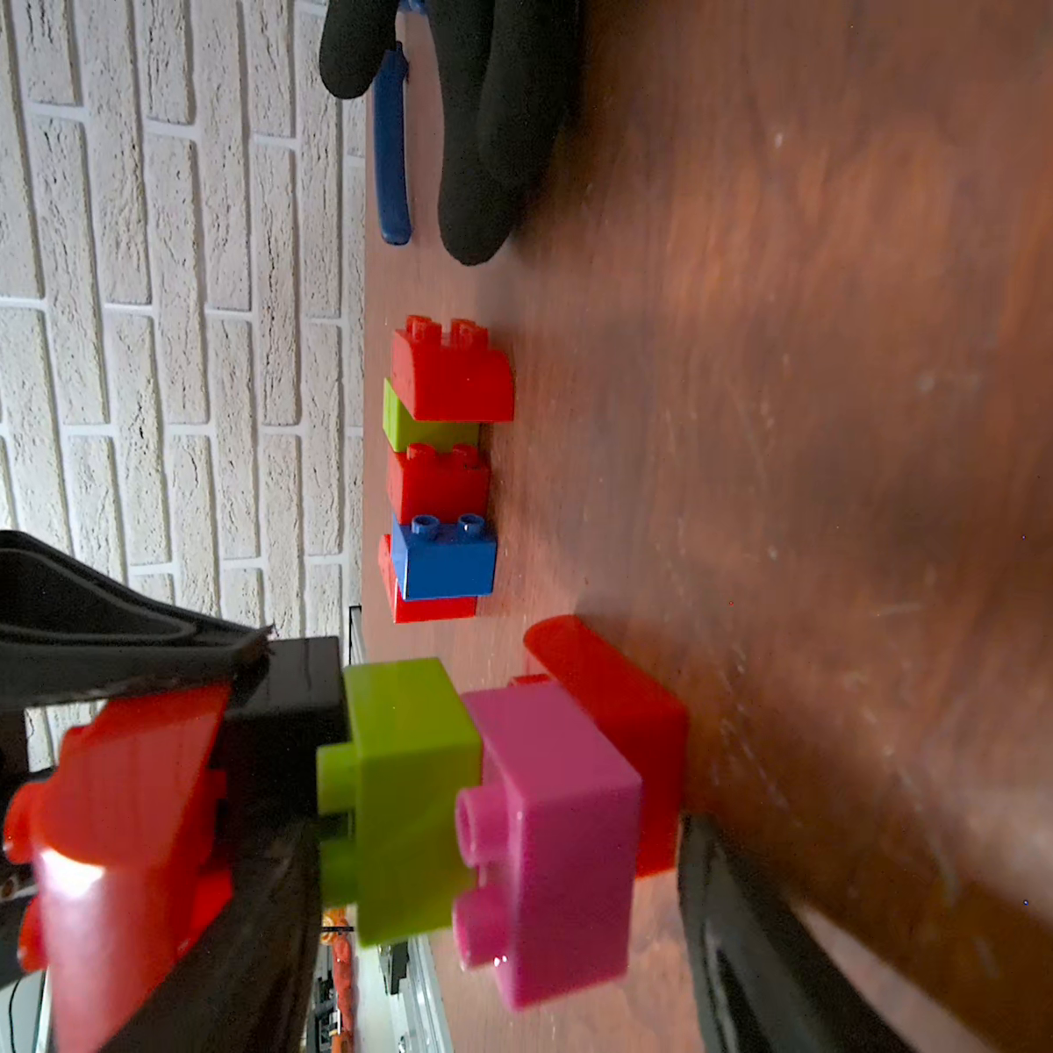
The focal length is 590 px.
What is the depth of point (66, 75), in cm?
51.4
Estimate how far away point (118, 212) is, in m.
0.553
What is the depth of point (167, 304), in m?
0.585
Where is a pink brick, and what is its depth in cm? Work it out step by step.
Pixel: (552, 839)
Opposite edges: (460, 843), (638, 849)
Size in pixels = √((638 − 460)² + (849 − 843)²) = 178 px
Real size ≈ 2.5 cm
Depth = focal length × real size ÷ size in pixels = 590 × 2.5 ÷ 178 = 8.3 cm
